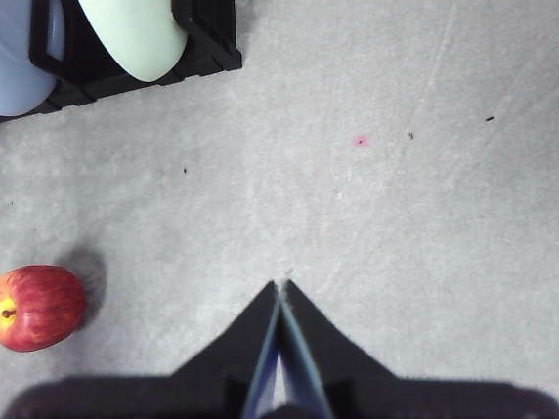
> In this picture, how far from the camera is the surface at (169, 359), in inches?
14.8 in
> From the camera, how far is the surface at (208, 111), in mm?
395 mm
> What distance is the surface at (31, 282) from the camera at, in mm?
368 mm
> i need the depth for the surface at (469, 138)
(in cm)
30.8 cm
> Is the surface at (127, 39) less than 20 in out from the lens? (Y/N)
Y
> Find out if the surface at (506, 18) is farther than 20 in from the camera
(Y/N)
N
